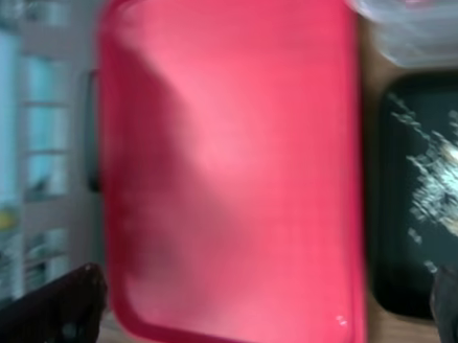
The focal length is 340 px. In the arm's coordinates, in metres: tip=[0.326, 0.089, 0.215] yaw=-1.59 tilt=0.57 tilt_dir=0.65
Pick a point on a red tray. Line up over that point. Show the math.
Red tray: pixel (231, 123)
Going straight down, the gripper lands at: (361, 199)
Gap right in the picture ≈ -0.132 m
Gap up in the picture ≈ 0.070 m
Picture right, in the arm's axes = (cos(yaw), sin(yaw)) = (cos(-1.59), sin(-1.59)) = (-0.019, -1.000)
Picture up, in the arm's axes = (-sin(yaw), cos(yaw)) = (1.000, -0.019)
Move = gap right × picture right + gap up × picture up = -0.132 × (-0.019, -1.000) + 0.070 × (1.000, -0.019) = (0.073, 0.131) m
Goal = tip + move = (0.326, 0.089) + (0.073, 0.131) = (0.399, 0.220) m
Length of the move = √(0.073² + 0.131²) = 0.150 m
Lined up to begin with (within 0.02 m)? 0.150 ≥ 0.02, so no
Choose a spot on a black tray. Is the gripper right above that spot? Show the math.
Black tray: pixel (435, 93)
Going straight down, the gripper lands at: (361, 199)
Gap right in the picture ≈ 0.058 m
Gap up in the picture ≈ 0.089 m
Picture right, in the arm's axes = (cos(yaw), sin(yaw)) = (cos(-1.59), sin(-1.59)) = (-0.019, -1.000)
Picture up, in the arm's axes = (-sin(yaw), cos(yaw)) = (1.000, -0.019)
Move = gap right × picture right + gap up × picture up = 0.058 × (-0.019, -1.000) + 0.089 × (1.000, -0.019) = (0.088, -0.060) m
Goal = tip + move = (0.326, 0.089) + (0.088, -0.060) = (0.414, 0.029) m
Length of the move = √(0.088² + (-0.060)²) = 0.107 m
Lined up (within 0.02 m)? 0.107 ≥ 0.02, so no
